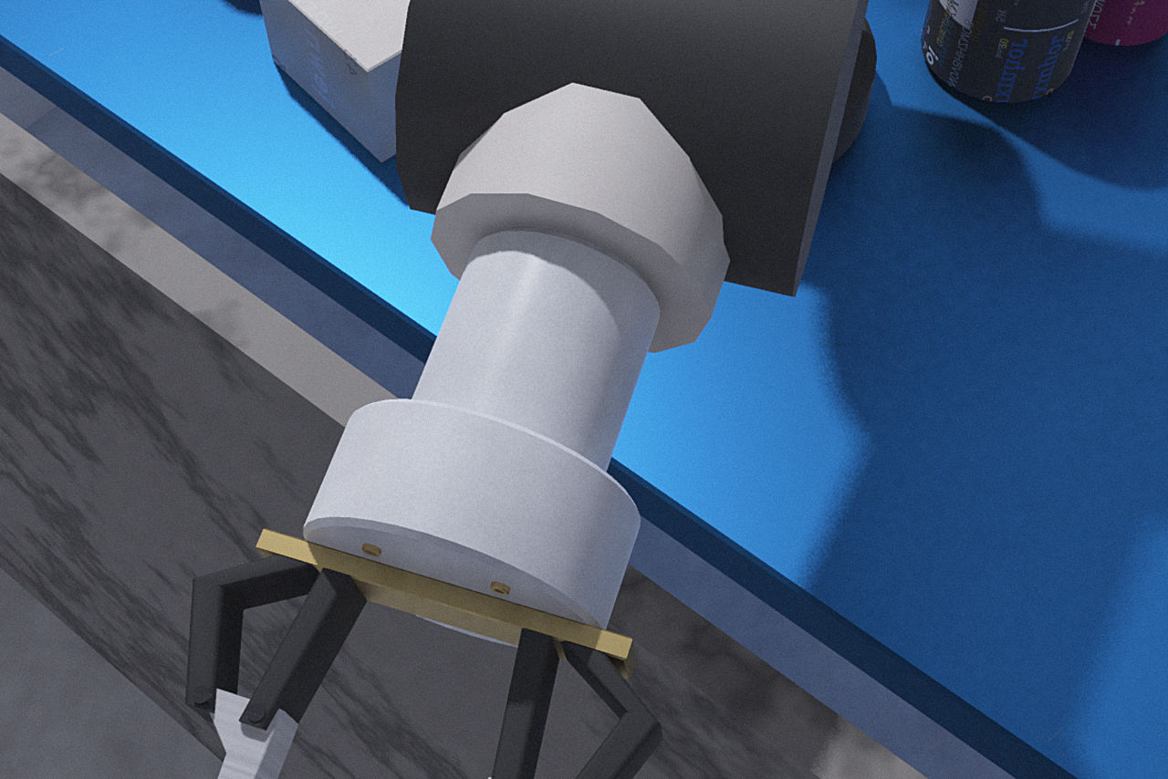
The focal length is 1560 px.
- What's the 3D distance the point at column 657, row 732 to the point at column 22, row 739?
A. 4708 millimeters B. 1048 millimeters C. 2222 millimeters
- B
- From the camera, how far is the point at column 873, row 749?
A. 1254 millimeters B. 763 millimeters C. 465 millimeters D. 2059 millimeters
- C
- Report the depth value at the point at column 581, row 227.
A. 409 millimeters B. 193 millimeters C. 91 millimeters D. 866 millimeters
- A
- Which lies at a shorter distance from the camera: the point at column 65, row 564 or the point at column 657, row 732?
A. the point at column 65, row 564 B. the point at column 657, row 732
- B
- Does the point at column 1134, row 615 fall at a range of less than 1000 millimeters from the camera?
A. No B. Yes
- B
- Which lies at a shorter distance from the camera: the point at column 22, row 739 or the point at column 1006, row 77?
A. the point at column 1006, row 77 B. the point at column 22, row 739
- A
